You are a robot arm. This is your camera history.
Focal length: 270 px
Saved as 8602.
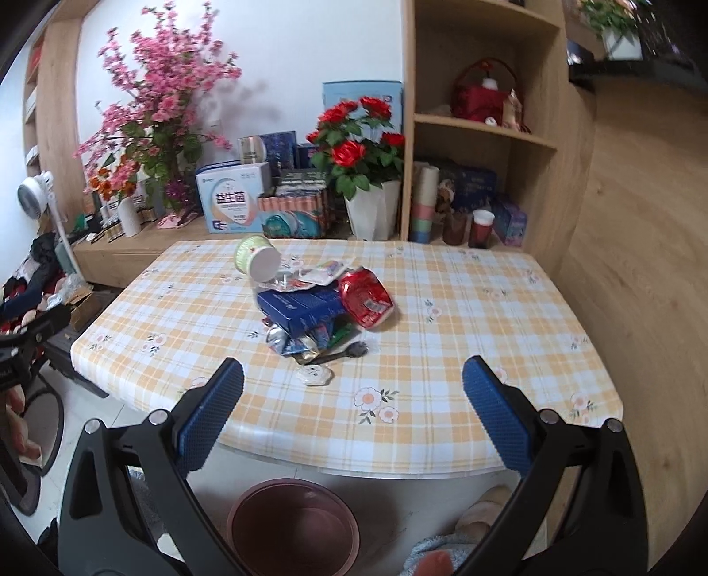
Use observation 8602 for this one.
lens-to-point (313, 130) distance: 93.0 cm
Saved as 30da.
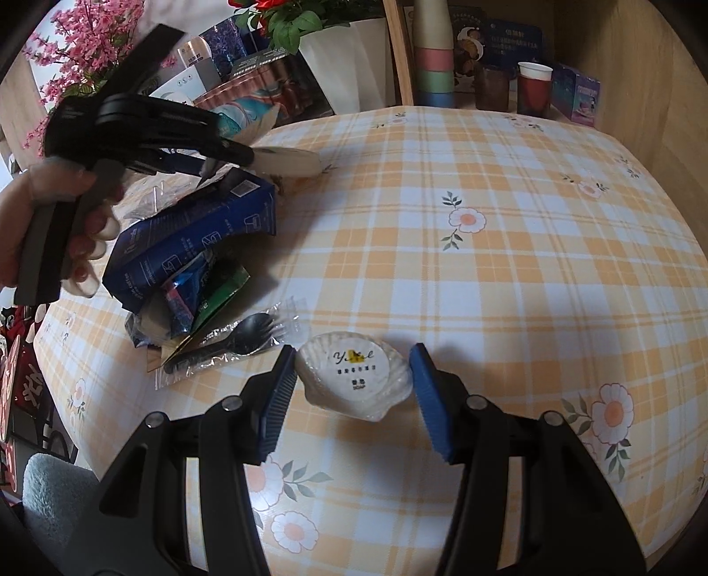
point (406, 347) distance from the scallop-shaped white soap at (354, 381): 5.2 cm
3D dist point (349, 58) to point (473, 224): 36.0 cm
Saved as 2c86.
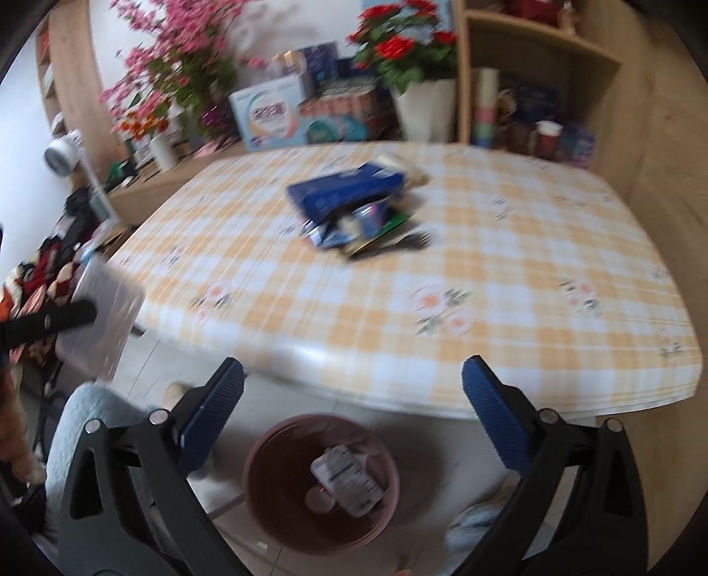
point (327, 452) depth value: 53.5 cm
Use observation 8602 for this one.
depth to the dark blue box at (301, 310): 41.8 cm
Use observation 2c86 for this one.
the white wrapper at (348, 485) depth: 46.6 cm
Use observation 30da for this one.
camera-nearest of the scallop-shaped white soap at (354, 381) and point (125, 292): the scallop-shaped white soap at (354, 381)
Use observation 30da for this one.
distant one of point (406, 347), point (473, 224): point (473, 224)
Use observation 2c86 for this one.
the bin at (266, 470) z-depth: 40.3 cm
